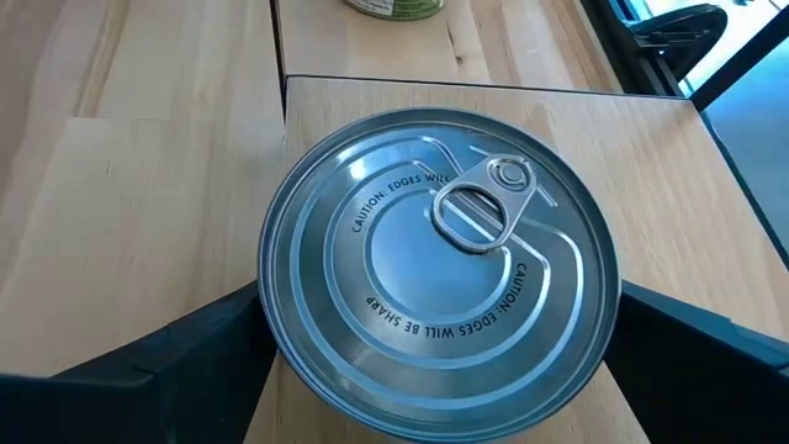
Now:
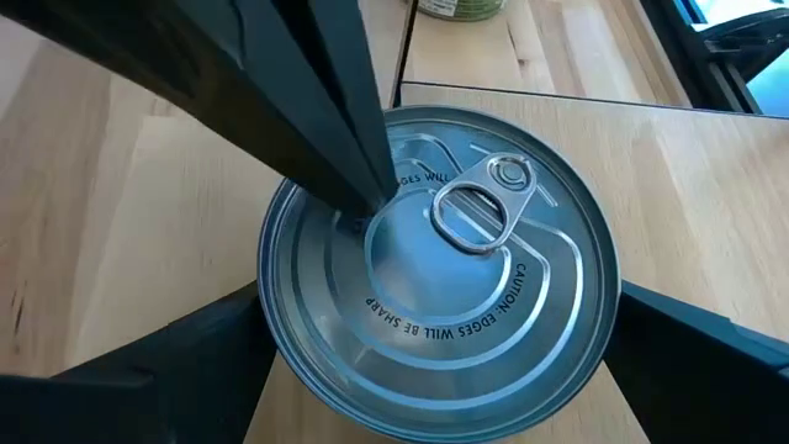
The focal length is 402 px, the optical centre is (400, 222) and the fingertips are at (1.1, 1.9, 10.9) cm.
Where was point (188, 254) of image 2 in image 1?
[110, 253]
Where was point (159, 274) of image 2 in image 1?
[79, 273]
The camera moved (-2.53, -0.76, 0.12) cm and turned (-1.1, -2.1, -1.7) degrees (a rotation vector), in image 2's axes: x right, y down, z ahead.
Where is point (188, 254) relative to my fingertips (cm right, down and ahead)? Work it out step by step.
In image 1: (110, 253)
Lens distortion: small
Without the rotation = (110, 253) rotated by (1.1, 2.1, 1.7) degrees = (131, 236)
Shift in x = 131 - 188 = -57 px
Pixels from centre = 131 - 400 = -269 px
Depth = (focal length · move right - pixels from centre · move ahead) / shift = (402 · (-2.53) - (-269) · 0.12) / (-57) = (-1017.06 - (-32.28)) / (-57) = -984.78 / (-57) = 17.3 cm
Right of the camera = (x - centre x) · depth / focal length = (188 - 400) · 17.3 / 402 = -9.1 cm
Down from the camera = (y - centre y) · depth / focal length = (254 - 222) · 17.3 / 402 = 1.4 cm
From the fingertips = (right, down, depth) - fingertips = (-9.1, 1.4, 17.3) - (1.1, 1.9, 10.9) = (-10.2, -0.5, 6.4) cm
Would the fingertips close on that exact spot? no
